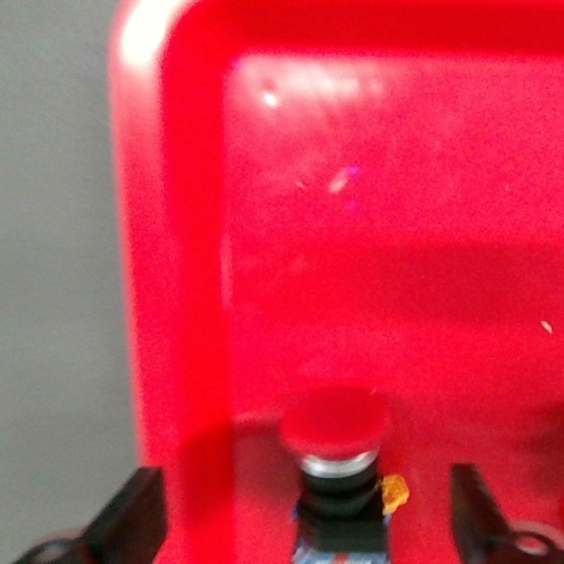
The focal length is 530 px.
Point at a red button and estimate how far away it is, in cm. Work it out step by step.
Position in the image: (333, 421)
Opposite edges: (282, 423), (388, 423)
Size in pixels = 388 - 282 = 106 px
Actual size: about 4.0 cm
Distance from the camera = focal length * actual size / size in pixels = 530 * 4.0 / 106 = 20.0 cm
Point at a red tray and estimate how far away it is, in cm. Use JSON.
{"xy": [473, 194], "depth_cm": 17.7}
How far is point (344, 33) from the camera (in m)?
0.158
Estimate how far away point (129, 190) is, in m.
0.157
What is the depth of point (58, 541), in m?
0.110
